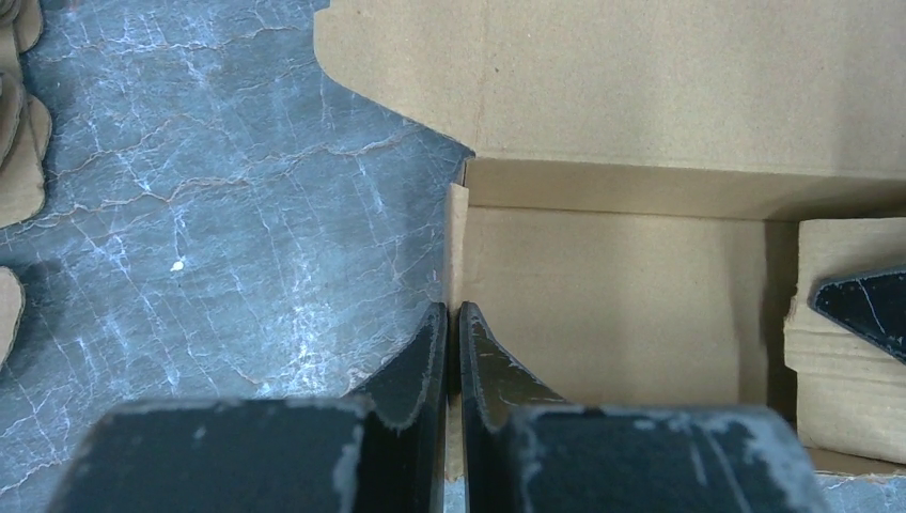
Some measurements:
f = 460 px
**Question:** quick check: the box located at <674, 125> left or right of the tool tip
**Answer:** Going by the photo, right.

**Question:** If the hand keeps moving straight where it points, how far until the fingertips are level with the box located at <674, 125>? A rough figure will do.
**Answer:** 4 cm along the approach axis.

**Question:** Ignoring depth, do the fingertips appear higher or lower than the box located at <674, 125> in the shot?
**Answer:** In the shot, the fingertips appear lower than the box located at <674, 125>.

